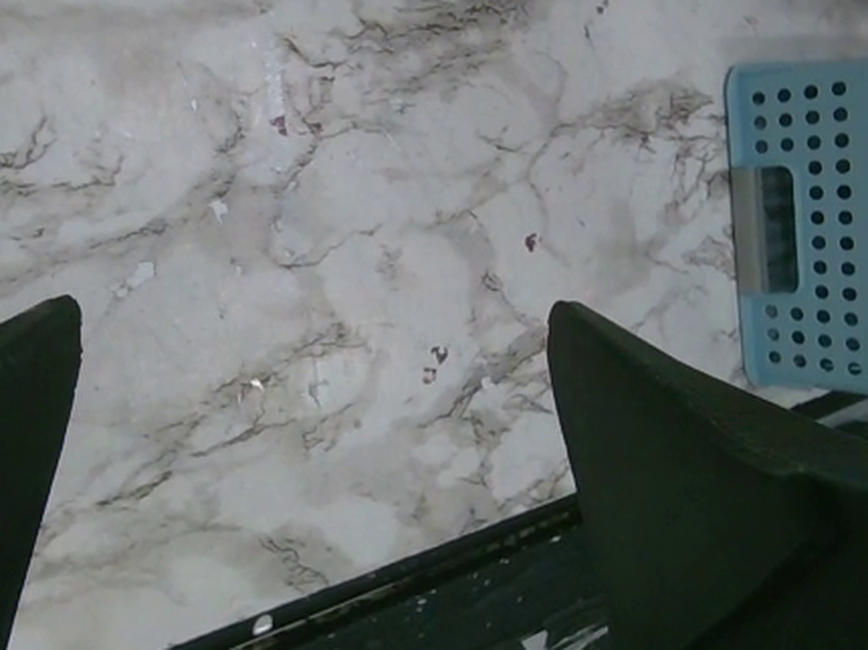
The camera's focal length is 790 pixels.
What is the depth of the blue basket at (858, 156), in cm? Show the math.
Physical size ≈ 18.8 cm
Edges: (856, 61), (856, 390)
Size in pixels = 390 − 61 = 329 px
Distance from the camera = focal length × physical size / size in pixels = 790 × 18.8 / 329 = 45.1 cm
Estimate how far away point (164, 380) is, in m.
0.32
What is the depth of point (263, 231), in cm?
34.2
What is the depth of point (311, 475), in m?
0.35
